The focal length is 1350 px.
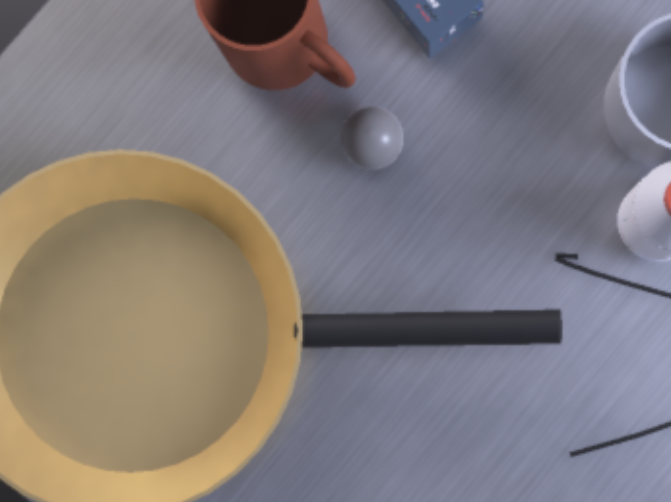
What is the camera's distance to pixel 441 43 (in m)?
0.92

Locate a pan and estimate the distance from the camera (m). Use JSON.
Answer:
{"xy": [142, 334], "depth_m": 0.930}

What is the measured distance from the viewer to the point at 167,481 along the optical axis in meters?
0.90

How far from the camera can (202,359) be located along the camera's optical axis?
3.035 feet

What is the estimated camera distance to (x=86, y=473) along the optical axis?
91.6 centimetres

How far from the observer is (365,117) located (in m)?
0.90

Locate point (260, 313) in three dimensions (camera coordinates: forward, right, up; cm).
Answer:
(92.5, -5.0, -4.2)

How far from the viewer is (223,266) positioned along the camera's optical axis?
3.051ft

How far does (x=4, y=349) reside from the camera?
3.069ft

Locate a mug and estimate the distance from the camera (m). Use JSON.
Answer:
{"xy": [262, 8], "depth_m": 0.945}

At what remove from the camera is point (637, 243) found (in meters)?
0.88

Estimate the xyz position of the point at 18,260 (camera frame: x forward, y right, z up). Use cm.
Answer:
(94.0, -21.6, -0.7)
